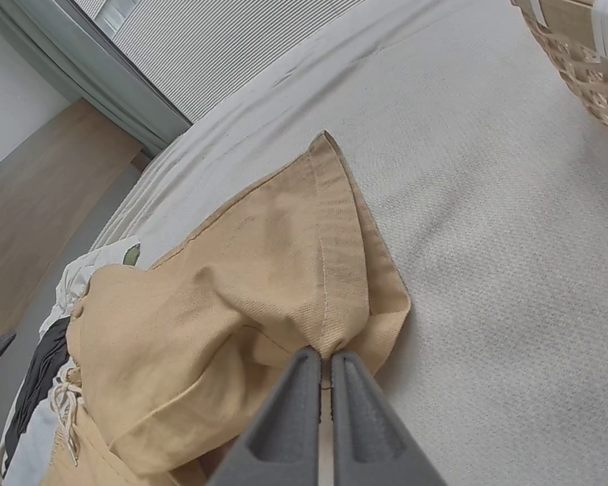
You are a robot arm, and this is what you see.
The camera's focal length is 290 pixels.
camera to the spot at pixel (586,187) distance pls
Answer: The spot at pixel (586,187) sits about 86 mm away.
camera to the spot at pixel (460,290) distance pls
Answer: The spot at pixel (460,290) sits about 108 mm away.
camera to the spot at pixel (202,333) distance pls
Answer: The spot at pixel (202,333) sits about 139 mm away.
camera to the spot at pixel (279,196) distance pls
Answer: The spot at pixel (279,196) sits about 220 mm away.
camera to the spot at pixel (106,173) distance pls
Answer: The spot at pixel (106,173) sits about 1081 mm away.
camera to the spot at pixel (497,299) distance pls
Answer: The spot at pixel (497,299) sits about 95 mm away.
